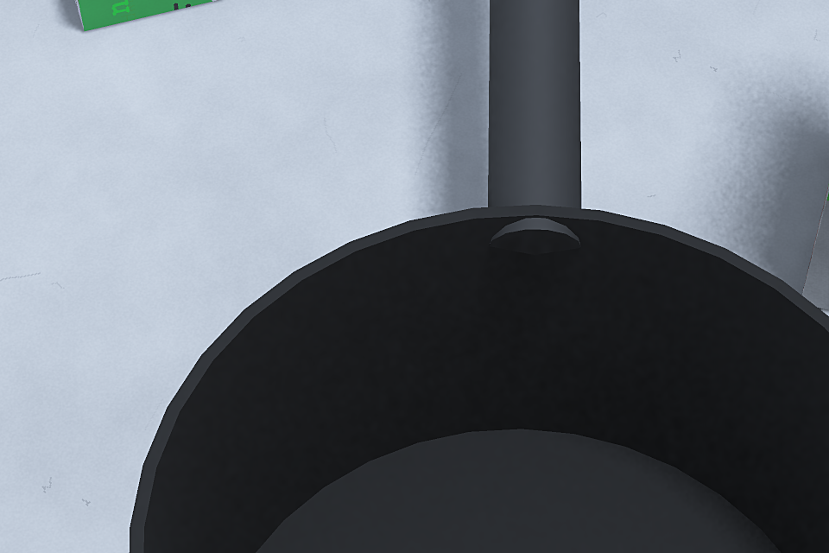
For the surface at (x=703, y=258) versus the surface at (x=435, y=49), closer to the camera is the surface at (x=703, y=258).
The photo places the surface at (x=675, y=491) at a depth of 548 millimetres.
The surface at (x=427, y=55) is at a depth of 637 millimetres.
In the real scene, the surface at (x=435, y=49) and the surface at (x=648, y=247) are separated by 170 millimetres, point to point.
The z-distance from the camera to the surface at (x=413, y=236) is 484 millimetres.
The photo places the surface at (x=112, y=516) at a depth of 548 millimetres.
